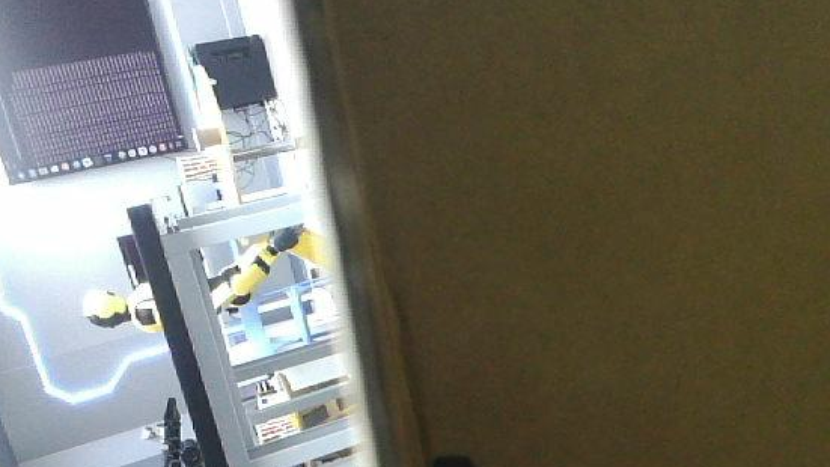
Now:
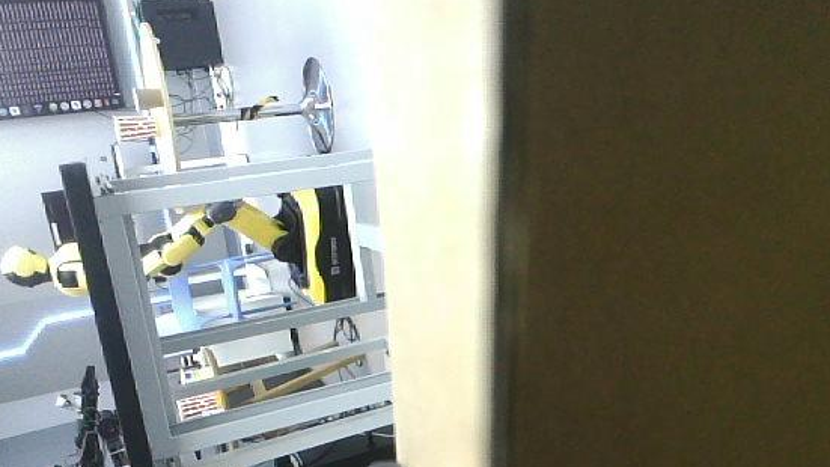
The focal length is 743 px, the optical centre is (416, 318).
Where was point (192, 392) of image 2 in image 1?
[268, 416]
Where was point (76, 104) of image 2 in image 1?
[142, 150]
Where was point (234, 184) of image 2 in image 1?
[293, 210]
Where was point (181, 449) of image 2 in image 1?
out of view
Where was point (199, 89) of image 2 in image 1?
[256, 124]
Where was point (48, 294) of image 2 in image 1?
[129, 333]
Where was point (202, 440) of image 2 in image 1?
[280, 462]
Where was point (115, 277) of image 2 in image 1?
[186, 311]
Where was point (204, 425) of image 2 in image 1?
[281, 447]
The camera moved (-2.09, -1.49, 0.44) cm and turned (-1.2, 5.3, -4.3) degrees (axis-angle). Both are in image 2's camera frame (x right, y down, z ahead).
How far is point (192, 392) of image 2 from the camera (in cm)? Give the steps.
Match in image 1: (268, 416)
Lens distortion: small
Corrected for the turn = (268, 416) rotated by (1.2, -5.3, 4.3) degrees = (189, 388)
Disparity in y = 388 − 392 = -4 px, too small to triangulate
Depth ≈ 333.1 cm
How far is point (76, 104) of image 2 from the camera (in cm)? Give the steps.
Match in image 1: (142, 150)
Lens distortion: small
Corrected for the turn = (142, 150) rotated by (1.2, -5.3, 4.3) degrees = (74, 103)
Disparity in x = 74 − 76 = -2 px, too small to triangulate
Depth ≈ 507.0 cm
